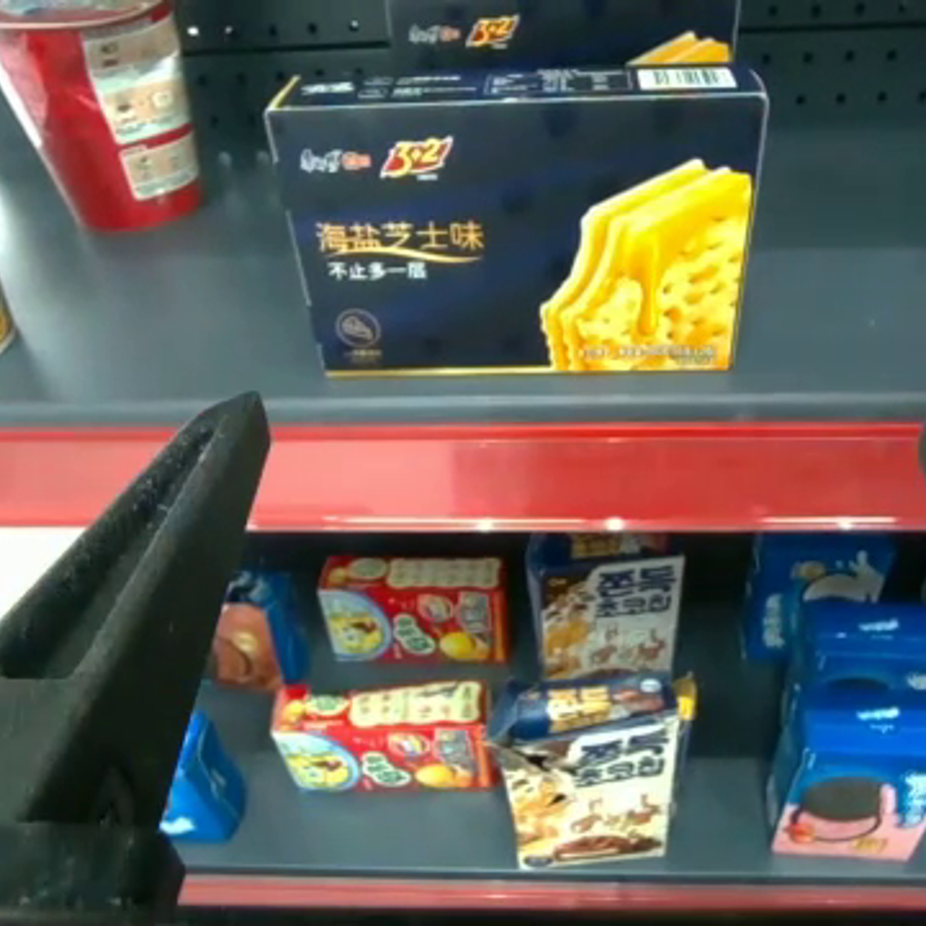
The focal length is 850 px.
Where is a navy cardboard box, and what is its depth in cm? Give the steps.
Location: (515, 219)
Edge pixels: (290, 224), (751, 217)
Size in pixels = sqrt((751 - 290)^2 + (224 - 217)^2) = 461 px
Real size ≈ 16.1 cm
Depth = focal length * real size / size in pixels = 850 * 16.1 / 461 = 29.7 cm
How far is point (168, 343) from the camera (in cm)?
35.9
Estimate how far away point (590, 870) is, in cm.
58.4
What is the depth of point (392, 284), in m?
0.311
